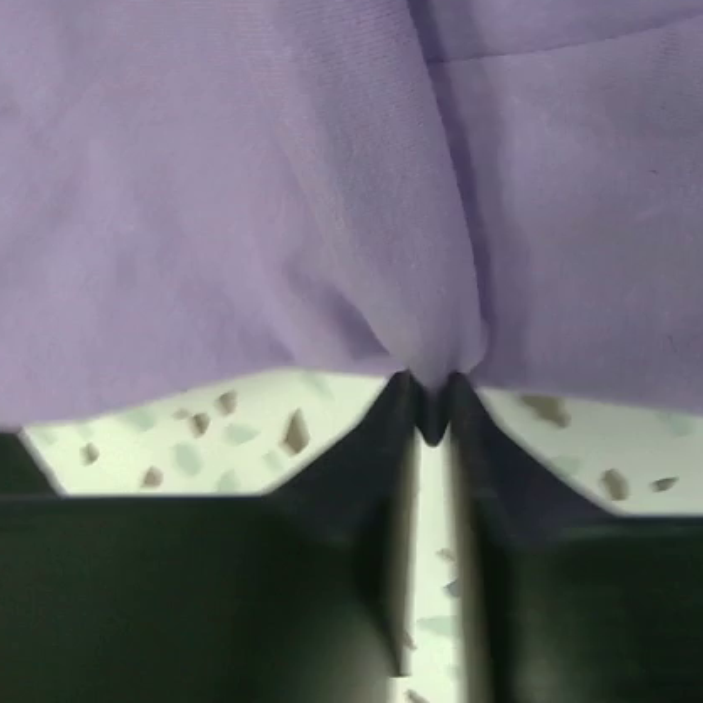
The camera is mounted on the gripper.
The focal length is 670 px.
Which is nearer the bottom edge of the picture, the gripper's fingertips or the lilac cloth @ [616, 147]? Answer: the gripper's fingertips
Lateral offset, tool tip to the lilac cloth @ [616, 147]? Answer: right: 4 cm
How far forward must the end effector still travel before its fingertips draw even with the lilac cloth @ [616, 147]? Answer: 3 cm
